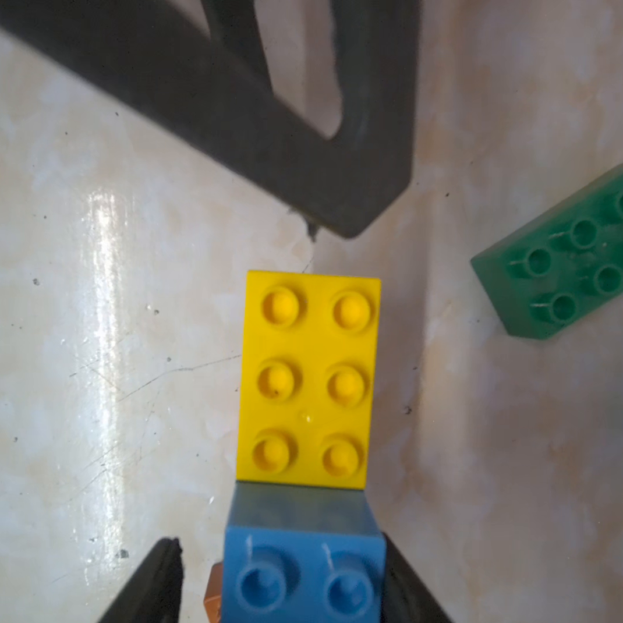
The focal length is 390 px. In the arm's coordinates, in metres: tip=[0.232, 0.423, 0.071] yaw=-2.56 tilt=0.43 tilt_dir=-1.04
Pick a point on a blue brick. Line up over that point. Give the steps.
Blue brick: at (301, 610)
Where the gripper would land: (276, 563)
Gap right in the image ≈ 0.004 m
Gap up in the image ≈ 0.003 m
Image right, in the arm's axes = (cos(yaw), sin(yaw)) = (cos(-2.56), sin(-2.56)) = (-0.836, -0.549)
Image up, in the arm's axes = (-sin(yaw), cos(yaw)) = (0.549, -0.836)
Move = gap right * image right + gap up * image up = 0.004 * (-0.836, -0.549) + 0.003 * (0.549, -0.836) = (-0.002, -0.005) m
New position = tip + move = (0.232, 0.423) + (-0.002, -0.005) = (0.230, 0.418) m
Distance to move = sqrt((-0.002)^2 + (-0.005)^2) = 0.005 m
Lined up already (within 0.02 m)? 0.005 < 0.02, so yes
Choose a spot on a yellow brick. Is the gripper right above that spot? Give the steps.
Yellow brick: at (308, 374)
Where the gripper would land: (276, 563)
Gap right in the image ≈ 0.007 m
Gap up in the image ≈ 0.043 m
Image right, in the arm's axes = (cos(yaw), sin(yaw)) = (cos(-2.56), sin(-2.56)) = (-0.836, -0.549)
Image up, in the arm's axes = (-sin(yaw), cos(yaw)) = (0.549, -0.836)
Move = gap right * image right + gap up * image up = 0.007 * (-0.836, -0.549) + 0.043 * (0.549, -0.836) = (0.018, -0.040) m
New position = tip + move = (0.232, 0.423) + (0.018, -0.040) = (0.250, 0.383) m
Distance to move = sqrt(0.018^2 + (-0.040)^2) = 0.044 m
Lined up (within 0.02 m)? 0.044 >= 0.02, so no
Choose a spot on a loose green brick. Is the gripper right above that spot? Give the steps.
Loose green brick: at (591, 243)
Where the gripper would land: (276, 563)
Gap right in the image ≈ 0.100 m
Gap up in the image ≈ 0.079 m
Image right, in the arm's axes = (cos(yaw), sin(yaw)) = (cos(-2.56), sin(-2.56)) = (-0.836, -0.549)
Image up, in the arm's axes = (-sin(yaw), cos(yaw)) = (0.549, -0.836)
Move = gap right * image right + gap up * image up = 0.100 * (-0.836, -0.549) + 0.079 * (0.549, -0.836) = (-0.040, -0.121) m
New position = tip + move = (0.232, 0.423) + (-0.040, -0.121) = (0.192, 0.302) m
Distance to move = sqrt((-0.040)^2 + (-0.121)^2) = 0.127 m
Lined up (within 0.02 m)? 0.127 >= 0.02, so no
